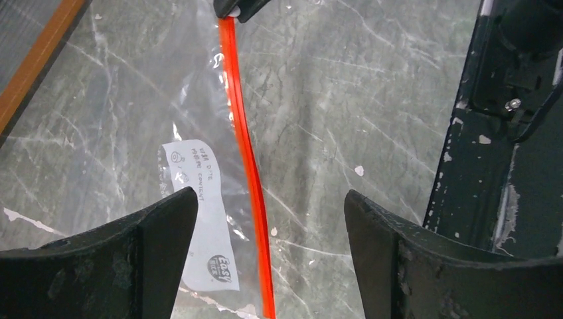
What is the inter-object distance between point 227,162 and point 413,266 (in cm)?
25.4

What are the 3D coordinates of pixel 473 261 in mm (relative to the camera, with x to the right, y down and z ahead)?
(43, 22, 62)

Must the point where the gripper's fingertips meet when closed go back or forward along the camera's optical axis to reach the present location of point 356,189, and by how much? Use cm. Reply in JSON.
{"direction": "forward", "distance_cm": 14.1}

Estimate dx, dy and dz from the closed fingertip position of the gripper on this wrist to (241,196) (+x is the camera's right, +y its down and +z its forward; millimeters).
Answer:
(-34, 19, 150)

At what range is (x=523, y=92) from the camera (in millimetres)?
287

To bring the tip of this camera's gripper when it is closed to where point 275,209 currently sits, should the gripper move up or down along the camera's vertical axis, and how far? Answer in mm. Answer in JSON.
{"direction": "down", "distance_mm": 31}

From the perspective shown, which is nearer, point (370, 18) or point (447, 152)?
point (447, 152)

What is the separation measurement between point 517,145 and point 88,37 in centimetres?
51.1

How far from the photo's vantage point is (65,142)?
33.3cm

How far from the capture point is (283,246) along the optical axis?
283mm

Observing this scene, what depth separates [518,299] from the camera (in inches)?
1.78

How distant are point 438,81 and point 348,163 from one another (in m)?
0.136

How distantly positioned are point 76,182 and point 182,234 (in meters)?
0.268

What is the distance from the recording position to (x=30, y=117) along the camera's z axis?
1.134 feet

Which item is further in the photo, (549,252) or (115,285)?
(549,252)

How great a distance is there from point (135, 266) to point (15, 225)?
0.338 m

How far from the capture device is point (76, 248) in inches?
2.80

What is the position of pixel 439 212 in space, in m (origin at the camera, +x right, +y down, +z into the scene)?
(0.154, 0.050, 0.276)

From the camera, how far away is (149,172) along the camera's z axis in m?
0.315

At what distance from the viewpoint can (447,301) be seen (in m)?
0.059

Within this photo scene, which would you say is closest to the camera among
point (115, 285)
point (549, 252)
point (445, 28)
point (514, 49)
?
point (115, 285)

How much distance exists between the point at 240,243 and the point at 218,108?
15.0 centimetres

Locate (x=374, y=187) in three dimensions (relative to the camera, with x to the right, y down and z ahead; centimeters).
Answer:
(9.4, 2.7, 28.9)

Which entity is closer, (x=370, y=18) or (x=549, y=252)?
(x=549, y=252)

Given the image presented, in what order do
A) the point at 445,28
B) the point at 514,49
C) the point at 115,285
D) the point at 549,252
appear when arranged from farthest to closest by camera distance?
the point at 445,28 → the point at 514,49 → the point at 549,252 → the point at 115,285

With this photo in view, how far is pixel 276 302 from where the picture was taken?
27.2cm

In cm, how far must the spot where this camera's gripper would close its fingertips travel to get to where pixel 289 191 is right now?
14.8
